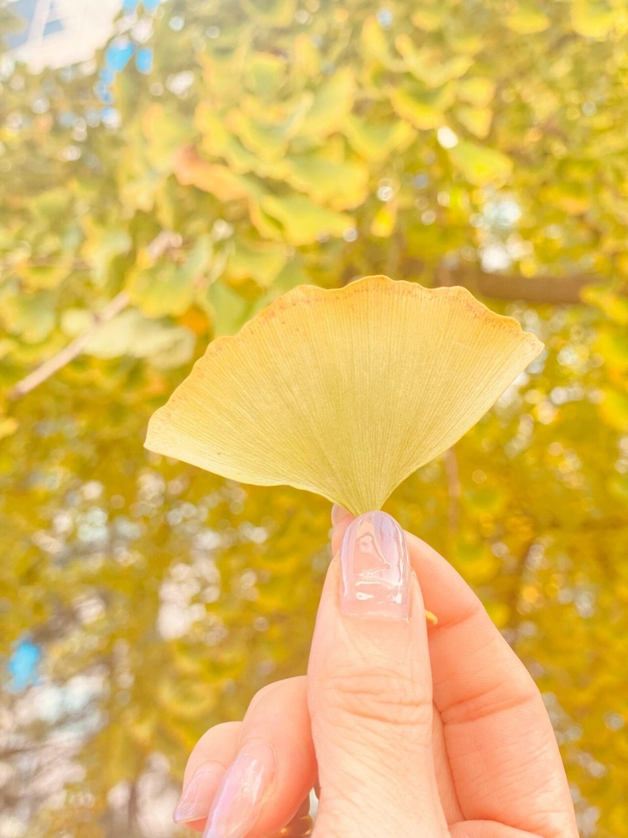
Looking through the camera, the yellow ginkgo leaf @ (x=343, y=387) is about 15.0 cm away.
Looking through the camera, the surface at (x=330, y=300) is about 14.3 cm away.
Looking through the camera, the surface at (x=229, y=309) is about 20.5 cm away.
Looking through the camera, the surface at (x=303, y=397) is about 15.1 cm away.
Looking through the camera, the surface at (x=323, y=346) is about 14.7 cm away.
